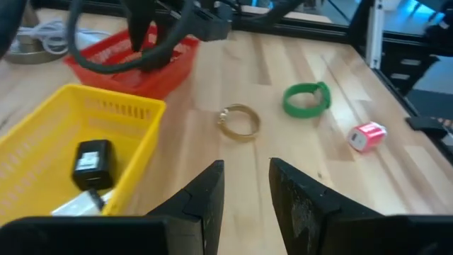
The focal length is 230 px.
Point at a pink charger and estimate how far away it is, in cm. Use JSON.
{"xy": [367, 135], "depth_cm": 28.9}
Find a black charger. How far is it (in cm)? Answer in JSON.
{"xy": [95, 158], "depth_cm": 21.0}
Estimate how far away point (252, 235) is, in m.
0.213
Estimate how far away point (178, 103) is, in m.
0.331
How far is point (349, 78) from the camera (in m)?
0.442
